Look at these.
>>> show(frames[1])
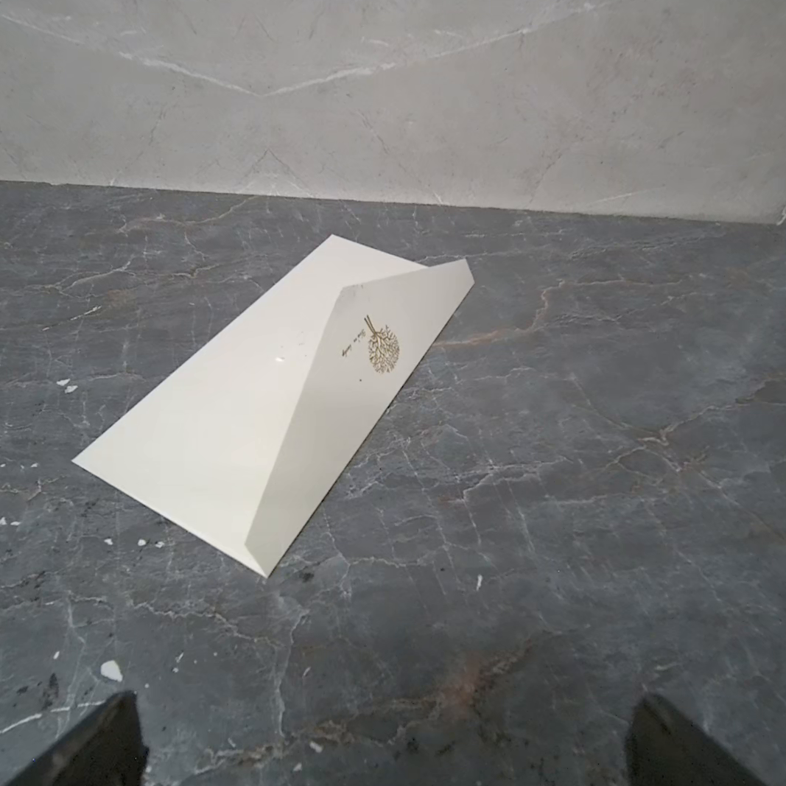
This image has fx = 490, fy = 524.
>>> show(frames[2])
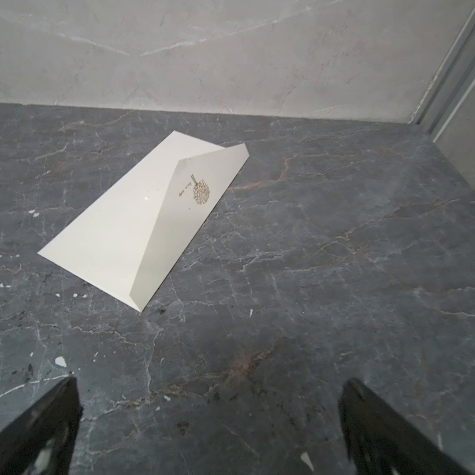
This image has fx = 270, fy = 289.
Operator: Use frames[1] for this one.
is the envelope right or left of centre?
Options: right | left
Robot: left
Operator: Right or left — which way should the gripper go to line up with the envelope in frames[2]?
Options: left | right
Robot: left
